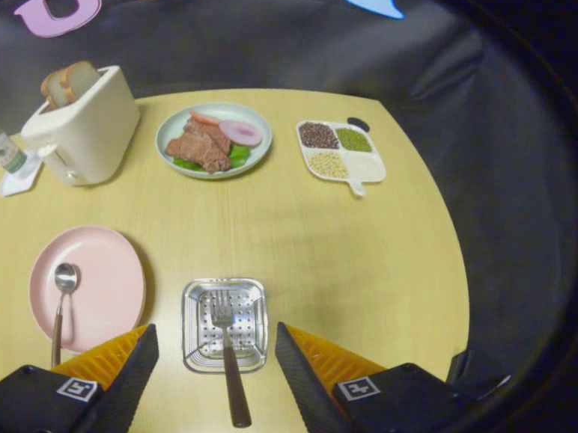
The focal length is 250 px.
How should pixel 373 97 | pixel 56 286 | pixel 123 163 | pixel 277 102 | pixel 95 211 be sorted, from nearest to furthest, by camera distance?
1. pixel 56 286
2. pixel 95 211
3. pixel 123 163
4. pixel 277 102
5. pixel 373 97

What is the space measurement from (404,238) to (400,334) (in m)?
0.183

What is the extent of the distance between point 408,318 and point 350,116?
0.520 metres

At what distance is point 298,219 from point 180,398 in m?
0.341

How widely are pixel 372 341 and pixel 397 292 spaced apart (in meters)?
0.095

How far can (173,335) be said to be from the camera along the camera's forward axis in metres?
0.251

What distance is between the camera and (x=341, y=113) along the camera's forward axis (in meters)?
0.564

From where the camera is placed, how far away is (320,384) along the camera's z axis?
0.253 ft

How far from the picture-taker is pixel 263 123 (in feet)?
1.457

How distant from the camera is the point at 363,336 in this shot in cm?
30.1

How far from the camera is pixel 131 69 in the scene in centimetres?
43.7

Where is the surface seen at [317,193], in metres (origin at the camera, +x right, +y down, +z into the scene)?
(0.050, -0.045, 0.411)

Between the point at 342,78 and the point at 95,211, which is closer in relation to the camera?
the point at 95,211

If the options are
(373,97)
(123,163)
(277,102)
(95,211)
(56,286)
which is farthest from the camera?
(373,97)

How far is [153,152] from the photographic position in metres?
0.396

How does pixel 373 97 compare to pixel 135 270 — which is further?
pixel 373 97

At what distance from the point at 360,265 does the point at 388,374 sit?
0.953 feet

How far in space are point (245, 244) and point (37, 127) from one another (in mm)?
373

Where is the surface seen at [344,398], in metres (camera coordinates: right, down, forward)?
(0.026, 0.070, 0.061)

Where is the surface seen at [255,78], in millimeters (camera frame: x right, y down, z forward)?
(-60, -432, 568)

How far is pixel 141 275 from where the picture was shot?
0.261 metres

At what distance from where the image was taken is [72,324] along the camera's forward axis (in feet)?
0.685
